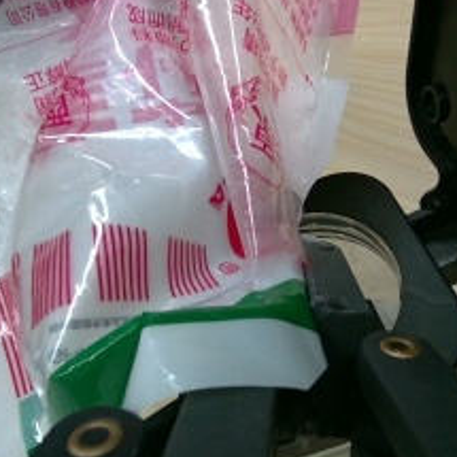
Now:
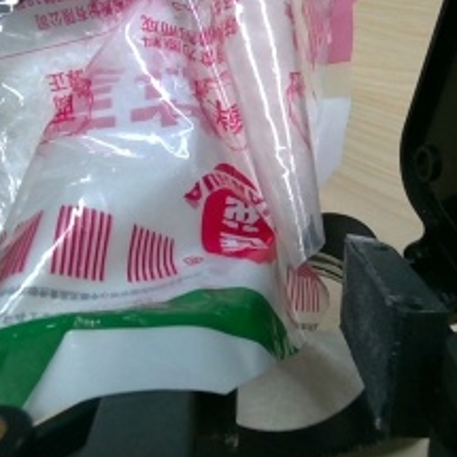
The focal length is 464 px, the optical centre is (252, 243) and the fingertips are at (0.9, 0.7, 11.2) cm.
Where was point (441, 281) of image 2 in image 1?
out of view
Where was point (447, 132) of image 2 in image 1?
[452, 65]
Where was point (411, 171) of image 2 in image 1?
[419, 113]
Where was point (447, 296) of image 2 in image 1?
out of view
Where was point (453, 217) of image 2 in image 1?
out of view
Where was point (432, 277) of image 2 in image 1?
[452, 226]
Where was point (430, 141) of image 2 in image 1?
[435, 79]
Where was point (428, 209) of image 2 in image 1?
[440, 152]
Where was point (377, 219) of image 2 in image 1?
[390, 173]
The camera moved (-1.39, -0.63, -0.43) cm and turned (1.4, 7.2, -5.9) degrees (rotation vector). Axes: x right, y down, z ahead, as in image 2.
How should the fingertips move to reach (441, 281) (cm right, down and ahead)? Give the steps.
Match in image 1: out of view, so can't triangulate
Estimated depth ~ 12.6 cm
Right of the camera = (x - centre x) * depth / focal length = (441 - 252) * 12.6 / 464 = 5.1 cm
Down from the camera = (y - centre y) * depth / focal length = (281 - 243) * 12.6 / 464 = 1.0 cm
Offset = (right, down, depth) - fingertips = (5.1, 1.0, 12.6) - (0.9, 0.7, 11.2) = (4.2, 0.3, 1.4) cm
If I closed now, would that point be between the fingertips? maybe
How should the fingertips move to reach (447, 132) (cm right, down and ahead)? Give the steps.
Match in image 1: (452, 65)
Lens distortion: small
Corrected for the turn = (452, 65) rotated by (-1.4, -7.2, 5.9) degrees = (400, 103)
Disparity in x = 400 - 447 = -47 px
Pixels from centre = 400 - 252 = 148 px
Depth = (focal length * move right - pixels from centre * move ahead) / disparity = (464 * (-1.39) - 148 * (-0.43)) / (-47) = (-644.96 - (-63.64)) / (-47) = -581.32 / (-47) = 12.4 cm
Right of the camera = (x - centre x) * depth / focal length = (447 - 252) * 12.4 / 464 = 5.2 cm
Down from the camera = (y - centre y) * depth / focal length = (132 - 243) * 12.4 / 464 = -3.0 cm
Offset = (right, down, depth) - fingertips = (5.2, -3.0, 12.4) - (0.9, 0.7, 11.2) = (4.3, -3.7, 1.2) cm
If I closed now, would that point be between the fingertips? no
